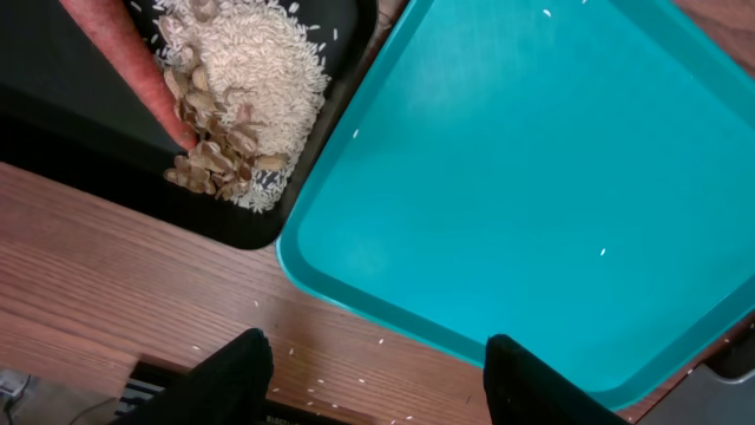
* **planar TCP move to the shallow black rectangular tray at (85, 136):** 20.0 centimetres to the left; 0.6 centimetres up
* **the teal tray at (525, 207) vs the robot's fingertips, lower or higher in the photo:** higher
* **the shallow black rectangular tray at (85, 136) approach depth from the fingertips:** 18.4 centimetres
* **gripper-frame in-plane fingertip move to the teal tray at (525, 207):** 11.7 centimetres to the right; 5.7 centimetres down
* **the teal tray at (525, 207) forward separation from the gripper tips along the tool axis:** 20.5 centimetres
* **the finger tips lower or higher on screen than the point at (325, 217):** lower
